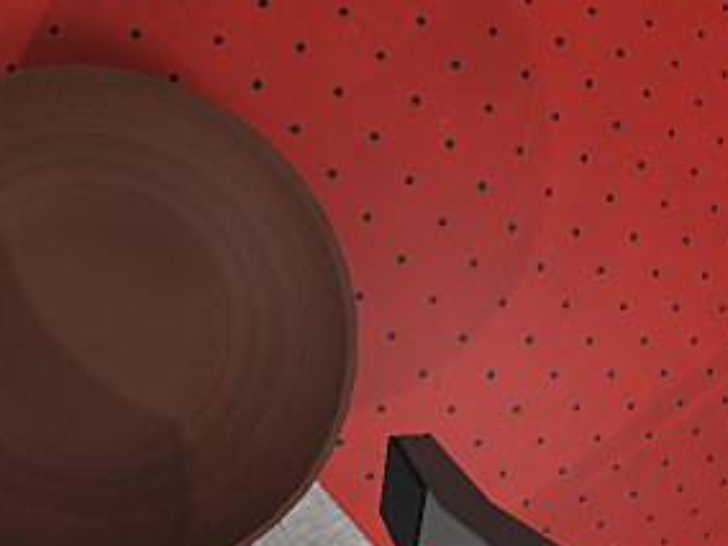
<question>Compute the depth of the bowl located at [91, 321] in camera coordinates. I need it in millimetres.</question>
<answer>219</answer>
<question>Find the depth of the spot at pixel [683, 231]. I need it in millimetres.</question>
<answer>270</answer>
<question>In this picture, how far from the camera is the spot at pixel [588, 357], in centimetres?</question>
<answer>26.9</answer>
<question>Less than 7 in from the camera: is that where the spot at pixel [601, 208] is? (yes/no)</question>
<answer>no</answer>
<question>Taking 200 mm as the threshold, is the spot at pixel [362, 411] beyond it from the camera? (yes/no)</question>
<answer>yes</answer>
